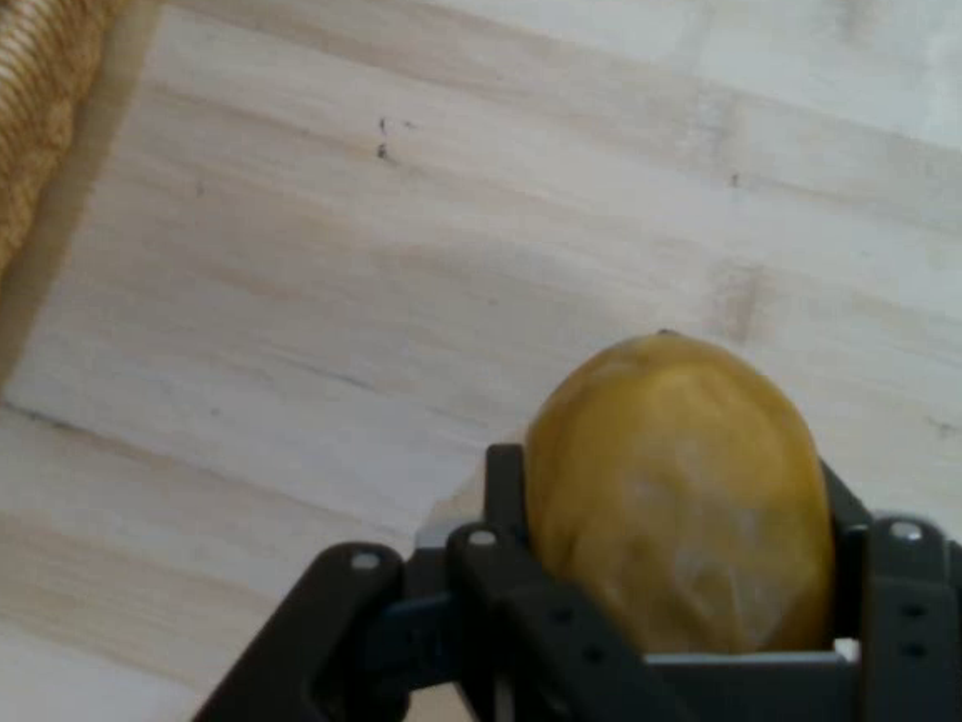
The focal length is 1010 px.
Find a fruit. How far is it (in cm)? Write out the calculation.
Pixel: (681, 494)
Endpoints: (526, 491), (826, 491)
Apparent size = 826 − 526 = 300 px
Physical size ≈ 4.4 cm
Depth = focal length × physical size ÷ apparent size = 1010 × 4.4 ÷ 300 = 14.8 cm
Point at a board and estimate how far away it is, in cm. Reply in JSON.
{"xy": [479, 239], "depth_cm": 26.2}
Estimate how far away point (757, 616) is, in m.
0.14
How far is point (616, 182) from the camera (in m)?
0.27
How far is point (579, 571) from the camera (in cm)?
14.1
